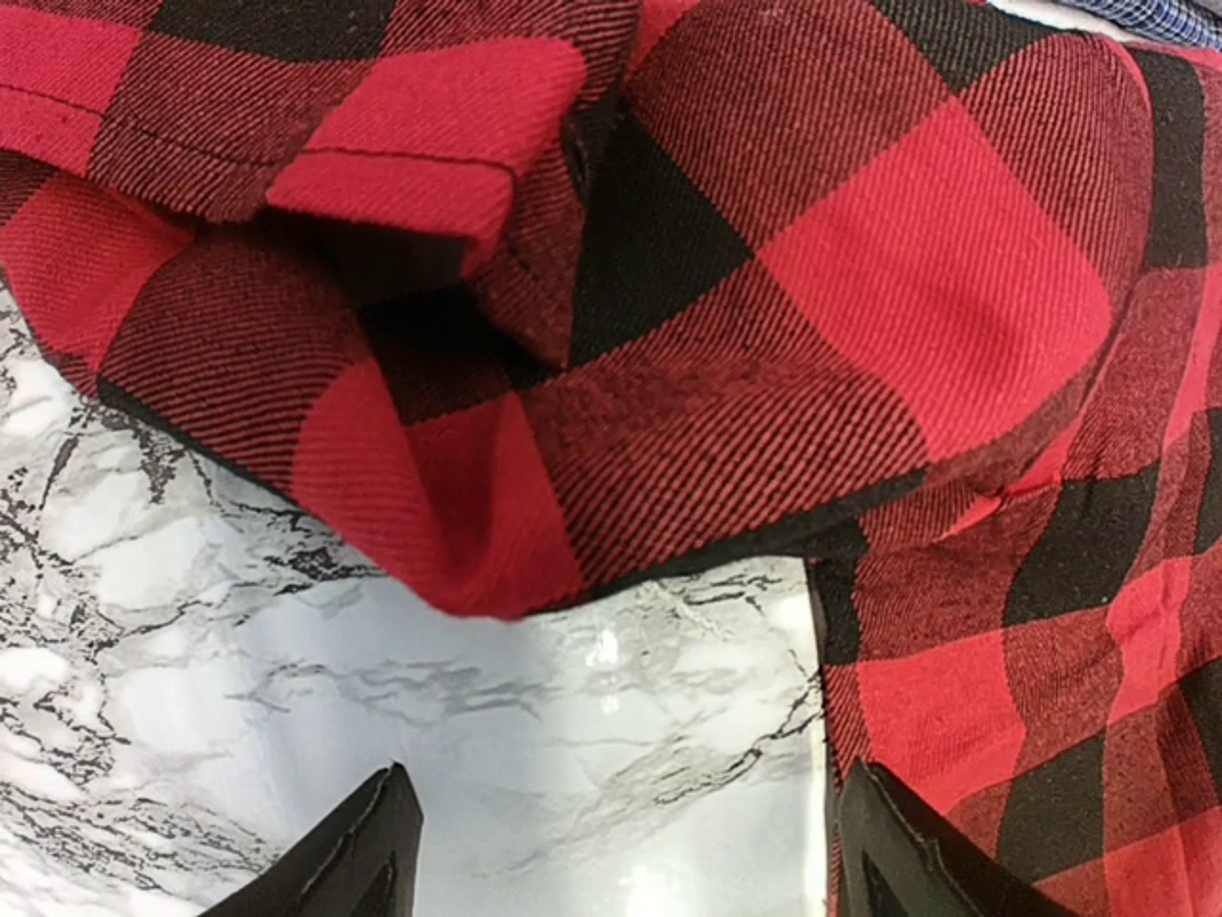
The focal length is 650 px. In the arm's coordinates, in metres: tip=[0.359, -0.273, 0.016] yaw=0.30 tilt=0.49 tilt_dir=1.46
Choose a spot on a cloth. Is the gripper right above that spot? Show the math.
Cloth: pixel (579, 297)
Spot straight below the gripper: (617, 780)
Offset right in the image ≈ -0.008 m
Offset up in the image ≈ 0.077 m
Image right, in the arm's axes = (cos(yaw), sin(yaw)) = (cos(0.30), sin(0.30)) = (0.955, 0.296)
Image up, in the arm's axes = (-sin(yaw), cos(yaw)) = (-0.296, 0.955)
Move = offset right × image right + offset up × image up = -0.008 × (0.955, 0.296) + 0.077 × (-0.296, 0.955) = (-0.030, 0.071) m
Target = tip + move = (0.359, -0.273) + (-0.030, 0.071) = (0.329, -0.202) m
Distance to move = √((-0.030)² + 0.071²) = 0.077 m
Lined up (within 0.02 m)? 0.077 ≥ 0.02, so no
